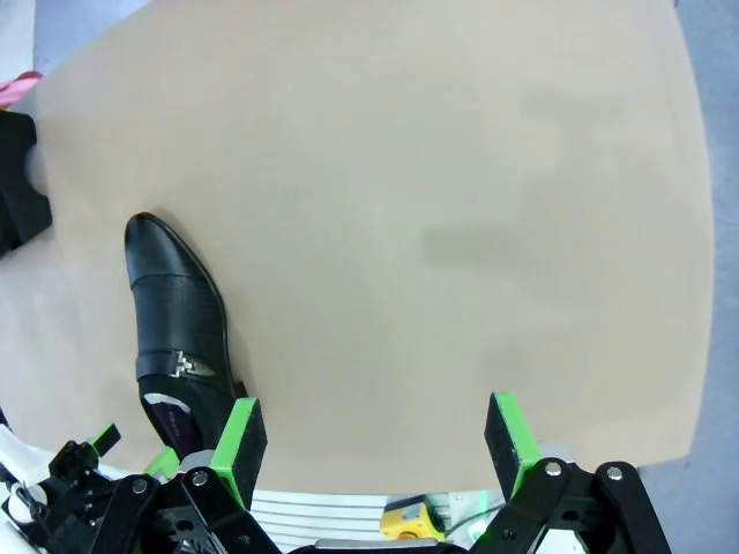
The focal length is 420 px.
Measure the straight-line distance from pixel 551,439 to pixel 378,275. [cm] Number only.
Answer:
24.0
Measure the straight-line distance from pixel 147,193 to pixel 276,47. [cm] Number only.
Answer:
20.4
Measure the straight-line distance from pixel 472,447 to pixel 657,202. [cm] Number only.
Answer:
29.3
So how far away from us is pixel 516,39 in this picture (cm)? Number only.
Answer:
29.0
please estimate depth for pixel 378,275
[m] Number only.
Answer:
0.370
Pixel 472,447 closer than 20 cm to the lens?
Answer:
No.
